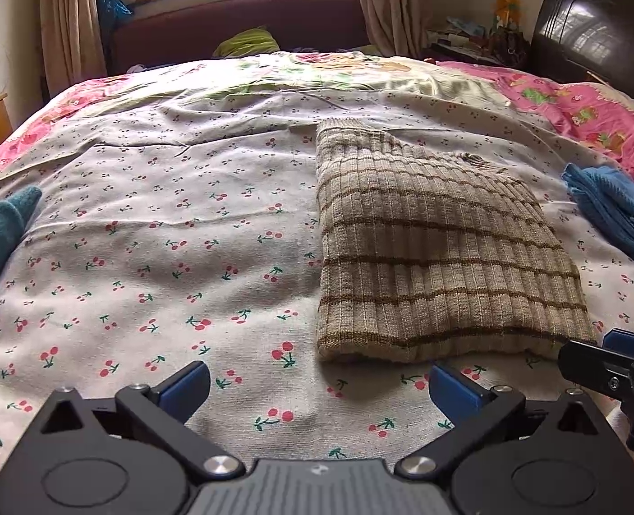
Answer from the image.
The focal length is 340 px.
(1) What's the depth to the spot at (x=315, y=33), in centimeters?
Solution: 173.5 centimetres
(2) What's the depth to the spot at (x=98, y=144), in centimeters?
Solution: 40.7 centimetres
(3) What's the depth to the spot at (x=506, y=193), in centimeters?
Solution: 24.7 centimetres
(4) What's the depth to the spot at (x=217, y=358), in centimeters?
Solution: 17.3 centimetres
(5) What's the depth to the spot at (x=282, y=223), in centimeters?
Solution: 27.4 centimetres
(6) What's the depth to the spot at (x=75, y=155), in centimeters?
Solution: 39.9 centimetres
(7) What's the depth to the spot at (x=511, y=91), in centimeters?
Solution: 70.2 centimetres
